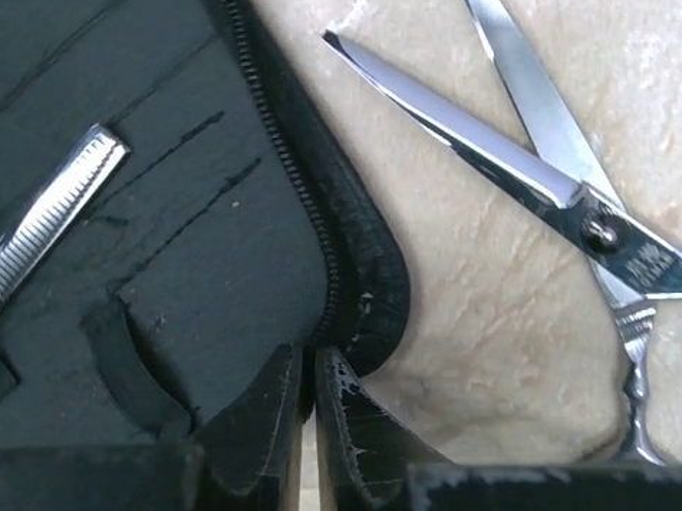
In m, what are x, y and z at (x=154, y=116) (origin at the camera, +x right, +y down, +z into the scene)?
(-0.046, -0.034, 0.150)

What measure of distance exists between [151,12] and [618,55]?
103 mm

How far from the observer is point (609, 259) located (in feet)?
0.436

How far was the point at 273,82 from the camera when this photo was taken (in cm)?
14.1

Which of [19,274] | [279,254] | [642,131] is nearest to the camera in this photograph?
[642,131]

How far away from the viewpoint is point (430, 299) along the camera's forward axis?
147 mm

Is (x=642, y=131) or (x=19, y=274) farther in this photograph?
(x=19, y=274)

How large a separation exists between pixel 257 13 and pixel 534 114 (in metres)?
0.066

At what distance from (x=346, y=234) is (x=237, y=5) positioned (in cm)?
5.8

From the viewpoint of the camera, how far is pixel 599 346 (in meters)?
0.138

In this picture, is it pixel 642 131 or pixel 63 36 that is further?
pixel 63 36

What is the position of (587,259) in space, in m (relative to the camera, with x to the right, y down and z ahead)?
(0.052, 0.001, 0.135)

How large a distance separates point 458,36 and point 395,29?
14 mm

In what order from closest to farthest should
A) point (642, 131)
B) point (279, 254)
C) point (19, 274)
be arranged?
1. point (642, 131)
2. point (279, 254)
3. point (19, 274)

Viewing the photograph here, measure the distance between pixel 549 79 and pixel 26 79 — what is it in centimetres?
12.7

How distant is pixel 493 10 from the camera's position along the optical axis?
0.129 m

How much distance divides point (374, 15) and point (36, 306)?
121 mm

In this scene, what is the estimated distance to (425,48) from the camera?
0.134 m

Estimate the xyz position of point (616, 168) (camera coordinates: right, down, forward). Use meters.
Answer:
(0.056, -0.018, 0.129)

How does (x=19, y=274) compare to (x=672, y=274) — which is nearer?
(x=672, y=274)

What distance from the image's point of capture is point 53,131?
15.8cm

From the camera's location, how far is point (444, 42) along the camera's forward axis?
13.3 centimetres

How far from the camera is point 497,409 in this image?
0.487 ft
